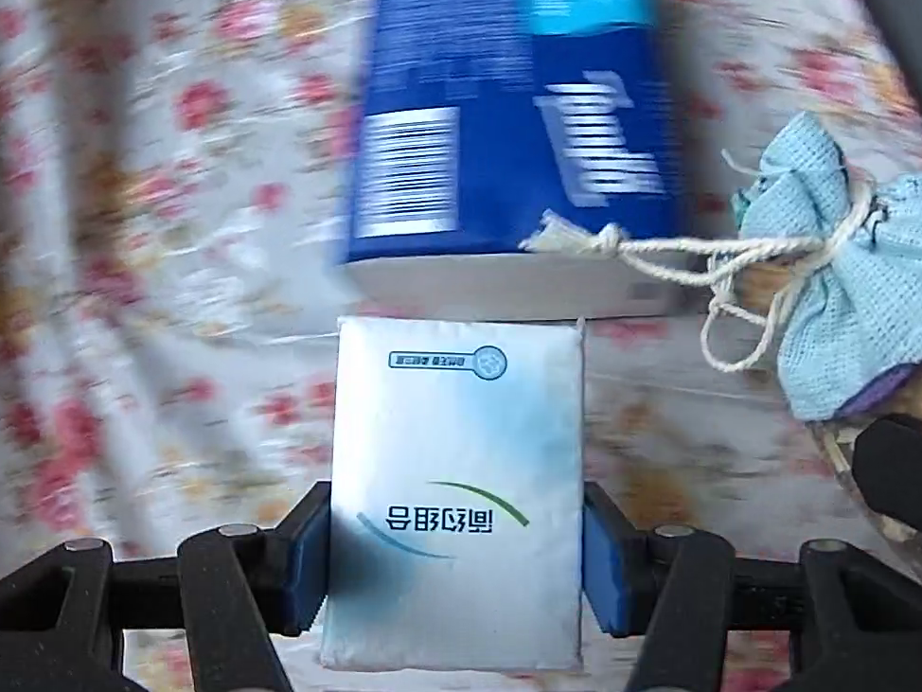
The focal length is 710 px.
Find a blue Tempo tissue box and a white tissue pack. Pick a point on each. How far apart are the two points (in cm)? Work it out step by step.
Blue Tempo tissue box: pixel (515, 90), depth ~ 18.6 cm
White tissue pack: pixel (457, 424), depth ~ 12.5 cm
Offset across the image ~ 8.4 cm
Depth offset = 18.6 - 12.5 = 6.1 cm
Distance = sqrt(offset across the image**2 + depth offset**2) = sqrt(8.4**2 + 6.1**2) = 10.4 cm
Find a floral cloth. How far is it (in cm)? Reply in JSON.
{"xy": [31, 9], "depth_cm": 23.3}
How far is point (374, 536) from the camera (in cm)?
11.9
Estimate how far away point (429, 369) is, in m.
0.128
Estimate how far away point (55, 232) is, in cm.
24.2
